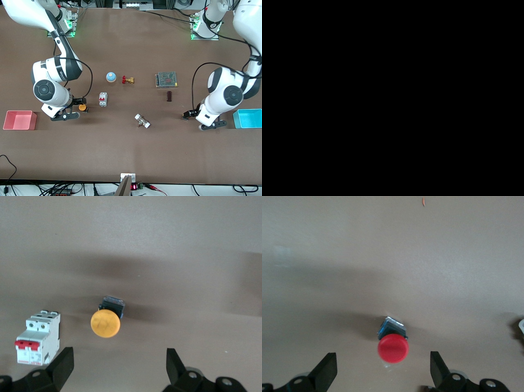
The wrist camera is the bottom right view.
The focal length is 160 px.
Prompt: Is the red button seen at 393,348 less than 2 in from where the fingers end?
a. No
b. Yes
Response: b. Yes

